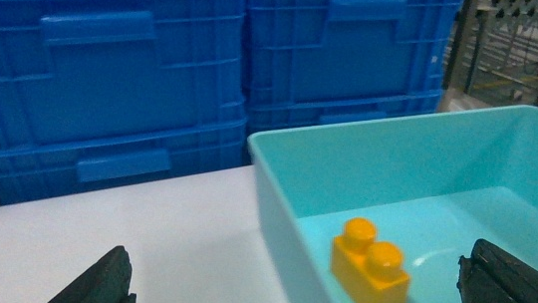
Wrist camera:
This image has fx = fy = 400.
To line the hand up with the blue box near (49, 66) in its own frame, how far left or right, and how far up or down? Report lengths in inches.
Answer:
The in-plane displacement from the gripper axis to the blue box near (49, 66) amounts to 8.8 in to the left and 1.8 in down.
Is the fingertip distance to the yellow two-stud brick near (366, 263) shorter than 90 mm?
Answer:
no
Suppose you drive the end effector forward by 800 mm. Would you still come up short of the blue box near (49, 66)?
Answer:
no
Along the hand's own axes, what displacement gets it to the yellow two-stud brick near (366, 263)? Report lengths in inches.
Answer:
It's 2.7 in to the right, 5.5 in down and 5.7 in forward in the gripper's frame.
